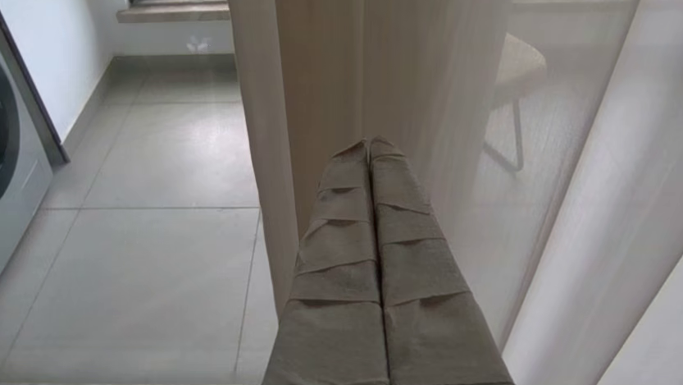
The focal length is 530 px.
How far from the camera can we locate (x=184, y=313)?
4.568 feet

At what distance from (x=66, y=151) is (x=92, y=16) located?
570mm

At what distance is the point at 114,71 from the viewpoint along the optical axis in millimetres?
2105

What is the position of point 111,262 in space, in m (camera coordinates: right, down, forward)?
(-0.661, 0.202, 1.511)

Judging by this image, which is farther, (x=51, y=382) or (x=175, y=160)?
(x=175, y=160)

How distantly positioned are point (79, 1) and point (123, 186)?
75.2 centimetres

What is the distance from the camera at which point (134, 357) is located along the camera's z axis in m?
1.305

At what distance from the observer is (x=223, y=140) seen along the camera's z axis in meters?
1.849

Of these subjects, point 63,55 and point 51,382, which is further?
point 63,55

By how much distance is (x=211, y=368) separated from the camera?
50.62 inches

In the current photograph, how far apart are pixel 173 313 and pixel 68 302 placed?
298mm

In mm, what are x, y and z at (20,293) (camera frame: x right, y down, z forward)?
(-885, 279, 1442)

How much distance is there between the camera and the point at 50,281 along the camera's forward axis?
4.816 ft

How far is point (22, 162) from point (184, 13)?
2.819ft

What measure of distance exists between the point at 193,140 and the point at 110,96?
445 millimetres

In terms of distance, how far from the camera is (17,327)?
136.9cm

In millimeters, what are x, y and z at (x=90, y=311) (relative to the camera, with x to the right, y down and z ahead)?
(-667, 317, 1398)

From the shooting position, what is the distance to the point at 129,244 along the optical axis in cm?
155.4

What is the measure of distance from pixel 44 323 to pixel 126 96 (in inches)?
37.79

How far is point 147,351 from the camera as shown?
1316 mm
